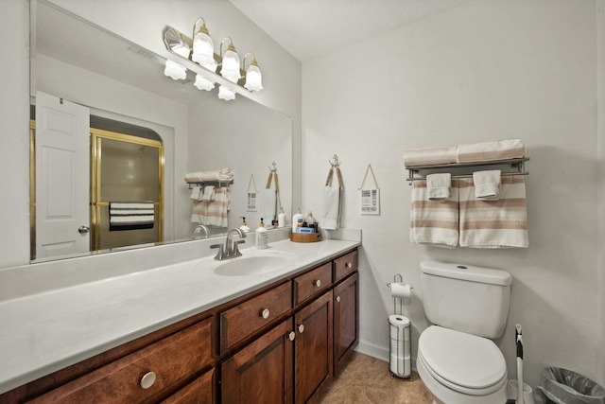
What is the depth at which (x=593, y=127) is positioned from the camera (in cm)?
132

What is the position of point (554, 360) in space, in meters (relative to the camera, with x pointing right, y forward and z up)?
(1.41, 1.40, -0.89)

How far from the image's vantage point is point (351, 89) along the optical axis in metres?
2.05

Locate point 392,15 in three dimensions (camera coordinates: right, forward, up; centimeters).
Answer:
(63, 175, 131)

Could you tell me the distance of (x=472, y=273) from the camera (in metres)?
1.43

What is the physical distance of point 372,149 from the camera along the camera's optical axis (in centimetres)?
195

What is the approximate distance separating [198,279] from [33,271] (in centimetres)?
54

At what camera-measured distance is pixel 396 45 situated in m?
1.87

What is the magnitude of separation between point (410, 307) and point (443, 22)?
2.00m

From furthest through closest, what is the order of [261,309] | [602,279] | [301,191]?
[301,191] > [602,279] > [261,309]

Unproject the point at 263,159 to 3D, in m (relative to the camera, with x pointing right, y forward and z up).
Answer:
(-0.31, 1.98, 0.34)

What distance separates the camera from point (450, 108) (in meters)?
1.68

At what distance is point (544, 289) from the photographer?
4.66 ft

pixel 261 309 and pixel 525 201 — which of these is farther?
pixel 525 201

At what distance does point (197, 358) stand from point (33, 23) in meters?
1.32

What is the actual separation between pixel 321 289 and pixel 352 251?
52 cm

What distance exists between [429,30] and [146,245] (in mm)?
2234

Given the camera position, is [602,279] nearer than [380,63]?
Yes

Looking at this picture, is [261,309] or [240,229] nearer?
[261,309]

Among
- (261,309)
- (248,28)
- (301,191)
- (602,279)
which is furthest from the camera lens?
(301,191)

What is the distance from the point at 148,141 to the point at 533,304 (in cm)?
230

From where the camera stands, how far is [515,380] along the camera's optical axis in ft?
4.73

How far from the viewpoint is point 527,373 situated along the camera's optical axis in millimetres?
1459
